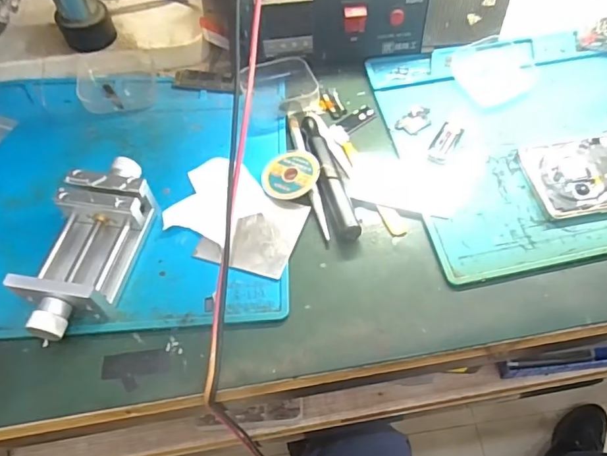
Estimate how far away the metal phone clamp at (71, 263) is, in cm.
32.8
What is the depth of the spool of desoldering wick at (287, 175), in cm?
37.0
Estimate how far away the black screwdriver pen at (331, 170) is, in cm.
37.5
